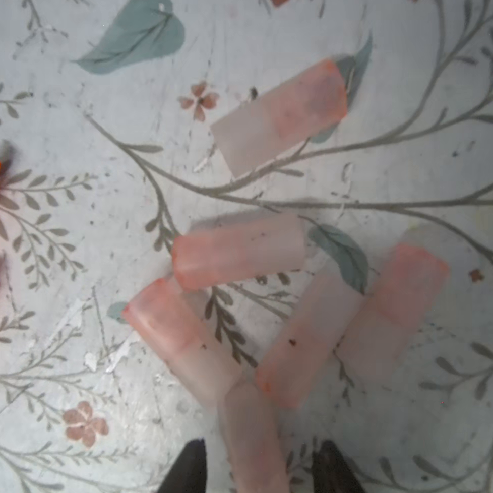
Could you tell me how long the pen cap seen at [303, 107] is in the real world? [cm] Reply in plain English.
Lengthwise, the pen cap seen at [303, 107] comes in at around 3.7 cm.

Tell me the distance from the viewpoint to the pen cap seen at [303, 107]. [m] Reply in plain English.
From the lens, the pen cap seen at [303, 107] is about 0.090 m away.

